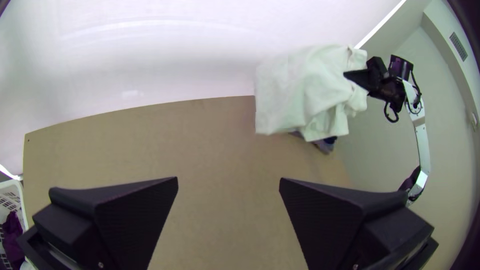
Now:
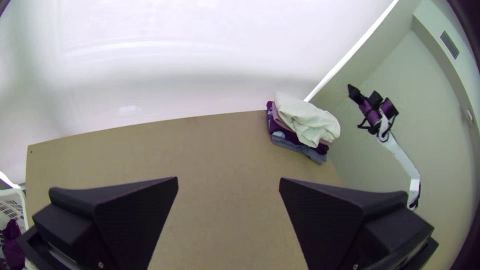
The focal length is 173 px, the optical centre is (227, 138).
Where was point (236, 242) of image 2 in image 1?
[240, 233]
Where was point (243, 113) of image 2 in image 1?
[250, 99]
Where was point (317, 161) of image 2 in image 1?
[324, 150]
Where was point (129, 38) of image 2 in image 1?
[132, 17]
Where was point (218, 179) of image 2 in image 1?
[223, 167]
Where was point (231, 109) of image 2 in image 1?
[237, 94]
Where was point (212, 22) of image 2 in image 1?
[222, 3]
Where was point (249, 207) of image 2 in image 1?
[253, 197]
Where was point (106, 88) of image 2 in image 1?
[106, 71]
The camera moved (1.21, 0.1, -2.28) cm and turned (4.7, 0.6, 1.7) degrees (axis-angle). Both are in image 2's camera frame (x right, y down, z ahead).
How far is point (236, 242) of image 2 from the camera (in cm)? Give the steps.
In image 1: (240, 233)
Lens distortion: too large to triangulate
Estimated depth ≈ 40.2 cm
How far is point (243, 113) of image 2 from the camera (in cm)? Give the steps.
In image 1: (250, 99)
Lens distortion: small
Without the rotation = (250, 99) rotated by (-4.7, -0.6, -1.7) degrees = (247, 113)
Disparity in x = 247 - 243 = 4 px, too small to triangulate
Estimated depth ≈ 68.2 cm
